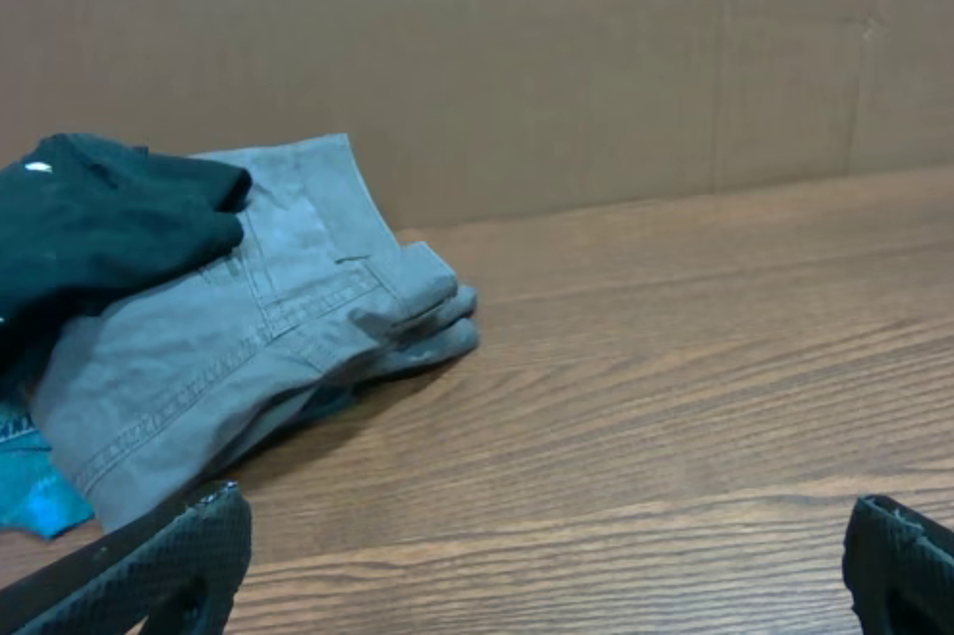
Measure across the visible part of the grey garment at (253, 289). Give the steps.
Actual span: about 23.7 cm
Opposite edges: (52, 448), (369, 198)
Span in pixels = sqrt((369 - 52)^2 + (448 - 198)^2) = 404 px
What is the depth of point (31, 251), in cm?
29.1
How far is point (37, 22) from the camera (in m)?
0.493
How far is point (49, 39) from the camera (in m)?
0.500
